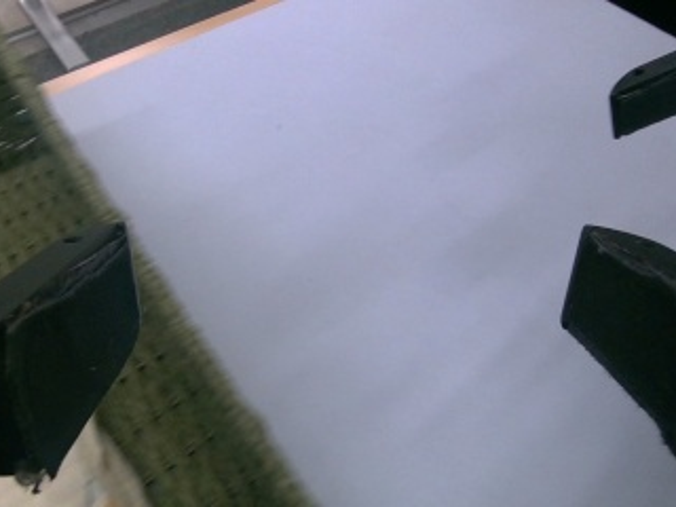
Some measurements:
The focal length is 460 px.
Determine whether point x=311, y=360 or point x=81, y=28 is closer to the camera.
Point x=311, y=360.

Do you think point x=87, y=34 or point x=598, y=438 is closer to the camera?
Point x=598, y=438.

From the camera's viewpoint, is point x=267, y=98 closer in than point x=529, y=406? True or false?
False.

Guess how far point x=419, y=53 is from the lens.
38.6 centimetres.

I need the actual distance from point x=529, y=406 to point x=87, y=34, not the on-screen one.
162.4 centimetres.

